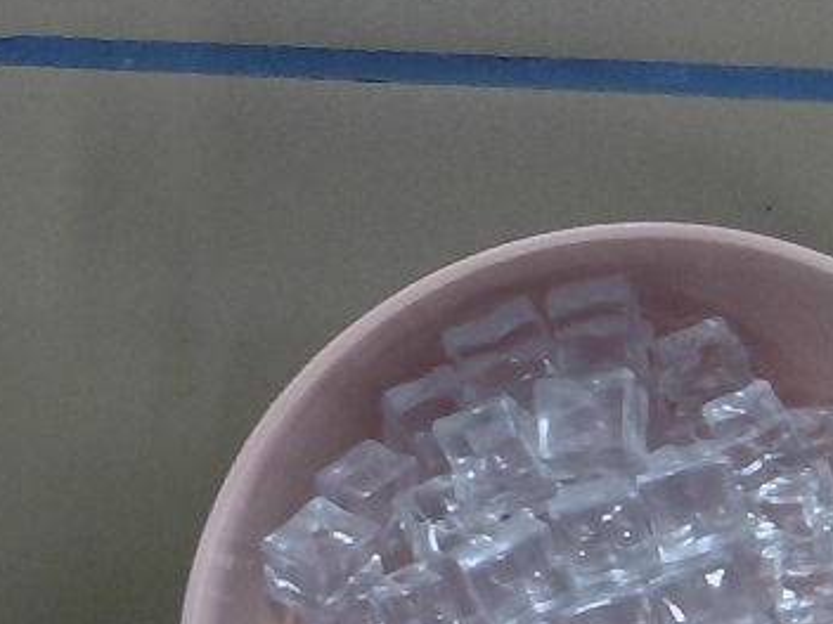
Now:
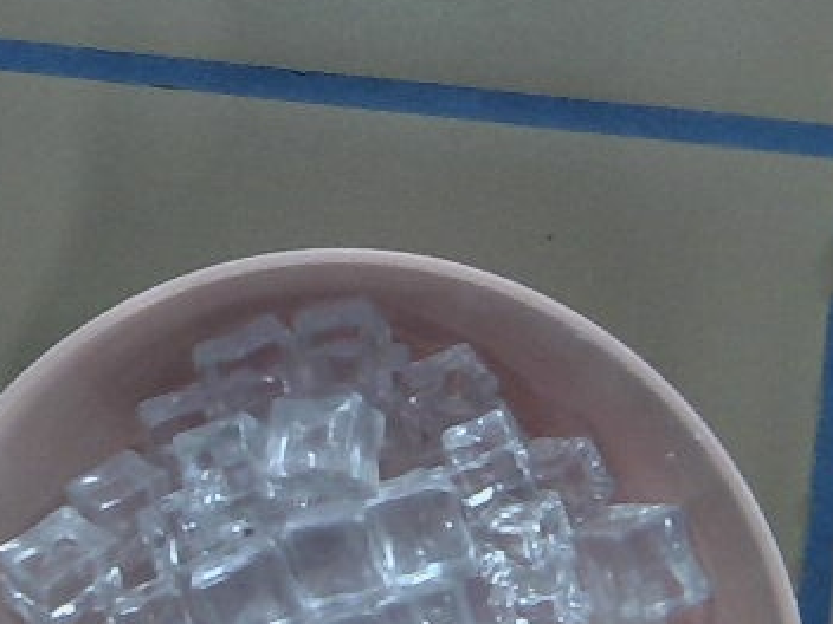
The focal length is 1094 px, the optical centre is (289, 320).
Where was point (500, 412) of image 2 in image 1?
[763, 382]
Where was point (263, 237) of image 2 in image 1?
[476, 224]
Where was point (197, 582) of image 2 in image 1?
[467, 566]
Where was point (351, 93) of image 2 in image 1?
[556, 75]
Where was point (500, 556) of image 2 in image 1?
[770, 529]
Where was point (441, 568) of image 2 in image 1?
[714, 542]
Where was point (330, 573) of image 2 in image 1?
[602, 551]
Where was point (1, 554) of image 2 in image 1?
[267, 547]
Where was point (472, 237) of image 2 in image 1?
[688, 212]
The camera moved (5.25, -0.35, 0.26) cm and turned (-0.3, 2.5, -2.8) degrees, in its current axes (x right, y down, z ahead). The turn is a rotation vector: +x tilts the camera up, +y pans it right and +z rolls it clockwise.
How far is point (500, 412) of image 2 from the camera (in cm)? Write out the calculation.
Same point in image 1: (763, 382)
Lens distortion: small
Without the rotation = (763, 382) rotated by (0.3, -2.5, 2.8) degrees = (704, 397)
Disparity in x = 704 - 500 = 204 px
Pixels from centre = 704 - 289 = 415 px
Depth = (focal length × move right - pixels from centre × move ahead) / disparity = (1094 × 5.25 - 415 × 0.26) / 204 = (5743.5 - 107.9) / 204 = 5635.6 / 204 = 27.6 cm
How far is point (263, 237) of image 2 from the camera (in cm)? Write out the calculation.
Same point in image 1: (476, 224)
Lens distortion: small
Without the rotation = (476, 224) rotated by (0.3, -2.5, 2.8) degrees = (432, 227)
Disparity in x = 432 - 263 = 169 px
Pixels from centre = 432 - 289 = 143 px
Depth = (focal length × move right - pixels from centre × move ahead) / disparity = (1094 × 5.25 - 143 × 0.26) / 169 = (5743.5 - 37.18) / 169 = 5706.32 / 169 = 33.8 cm
